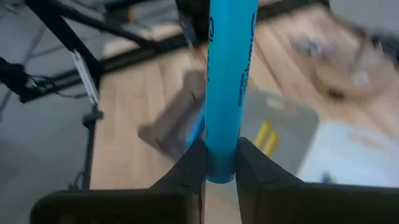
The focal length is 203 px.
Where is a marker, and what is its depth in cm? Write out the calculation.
Location: (228, 68)
Edge pixels: (206, 89), (244, 92)
Apparent span = sqrt((244 - 206)**2 + (92 - 89)**2) = 38 px
Actual span ~ 1.6 cm
Depth = focal length * actual span / apparent span = 203 * 1.6 / 38 = 8.5 cm
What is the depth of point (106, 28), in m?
0.542
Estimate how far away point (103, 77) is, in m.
0.651
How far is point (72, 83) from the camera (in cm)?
64.9
